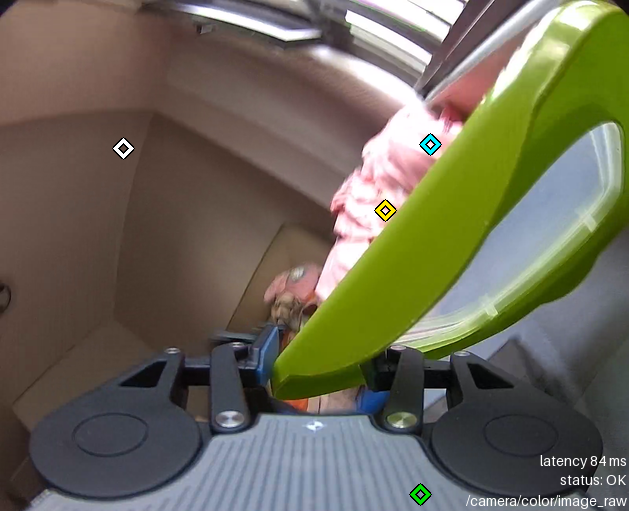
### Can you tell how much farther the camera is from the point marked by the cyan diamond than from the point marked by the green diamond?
58.3cm

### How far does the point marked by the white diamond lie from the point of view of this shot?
176.1cm

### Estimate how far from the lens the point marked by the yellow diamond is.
85.7cm

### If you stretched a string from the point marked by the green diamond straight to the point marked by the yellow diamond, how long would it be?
86.9cm

